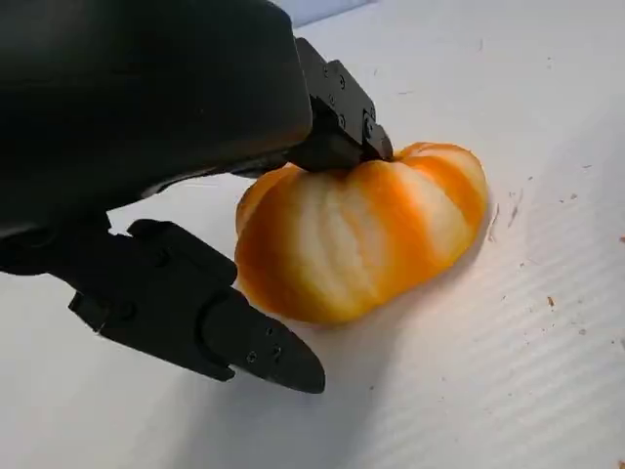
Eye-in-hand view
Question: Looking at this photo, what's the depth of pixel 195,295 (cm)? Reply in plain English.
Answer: The depth is 9.0 cm.

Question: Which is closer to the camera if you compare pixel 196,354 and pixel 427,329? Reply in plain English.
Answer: Going with pixel 196,354.

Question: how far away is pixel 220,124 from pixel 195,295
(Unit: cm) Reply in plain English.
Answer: That's roughly 4.2 cm.

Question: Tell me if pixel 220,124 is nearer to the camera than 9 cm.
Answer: Yes.

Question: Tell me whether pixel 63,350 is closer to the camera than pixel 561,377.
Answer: No.

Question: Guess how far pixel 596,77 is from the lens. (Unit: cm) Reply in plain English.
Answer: It's roughly 19.8 cm from the lens.

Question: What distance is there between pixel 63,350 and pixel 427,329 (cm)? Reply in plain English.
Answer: Roughly 21.1 cm in a straight line.

